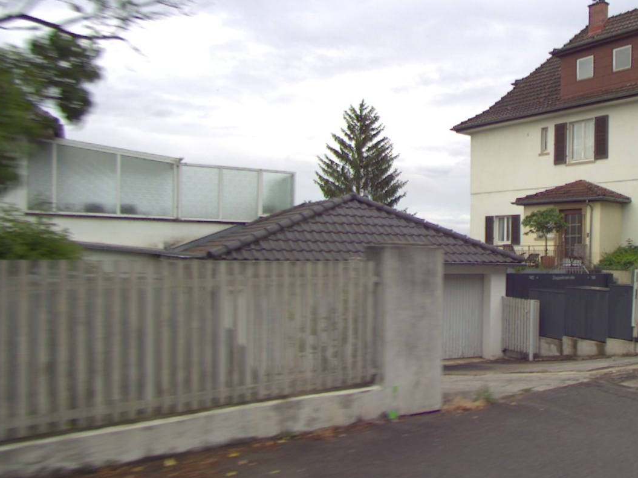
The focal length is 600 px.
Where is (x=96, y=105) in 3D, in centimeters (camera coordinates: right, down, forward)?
(-147, -86, 437)

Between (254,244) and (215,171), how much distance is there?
661cm

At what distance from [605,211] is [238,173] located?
41.0ft

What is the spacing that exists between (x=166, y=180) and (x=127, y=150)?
1207 millimetres

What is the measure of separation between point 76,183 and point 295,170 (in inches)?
232

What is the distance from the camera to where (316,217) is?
13314 mm

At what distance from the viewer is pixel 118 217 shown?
17.0 metres

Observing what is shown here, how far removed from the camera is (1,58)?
383 cm

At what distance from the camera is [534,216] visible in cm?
1938

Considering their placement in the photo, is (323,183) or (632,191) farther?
(323,183)

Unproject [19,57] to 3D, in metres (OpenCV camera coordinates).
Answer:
(-1.71, -1.01, 3.84)

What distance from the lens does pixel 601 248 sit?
19.9 meters

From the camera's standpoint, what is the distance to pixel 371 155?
130ft

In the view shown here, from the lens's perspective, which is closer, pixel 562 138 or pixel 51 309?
pixel 51 309

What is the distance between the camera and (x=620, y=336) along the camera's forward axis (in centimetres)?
1100

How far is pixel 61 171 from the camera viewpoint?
1671cm

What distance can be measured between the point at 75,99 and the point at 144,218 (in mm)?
13380

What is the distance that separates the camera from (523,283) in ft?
48.4

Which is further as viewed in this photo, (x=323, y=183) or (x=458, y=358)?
(x=323, y=183)

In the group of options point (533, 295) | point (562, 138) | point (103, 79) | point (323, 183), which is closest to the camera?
point (103, 79)

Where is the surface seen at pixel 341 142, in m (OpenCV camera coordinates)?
(1.63, -6.09, 39.90)

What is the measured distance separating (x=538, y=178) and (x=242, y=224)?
1289 centimetres

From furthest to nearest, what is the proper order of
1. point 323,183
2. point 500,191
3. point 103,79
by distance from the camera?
point 323,183 → point 500,191 → point 103,79
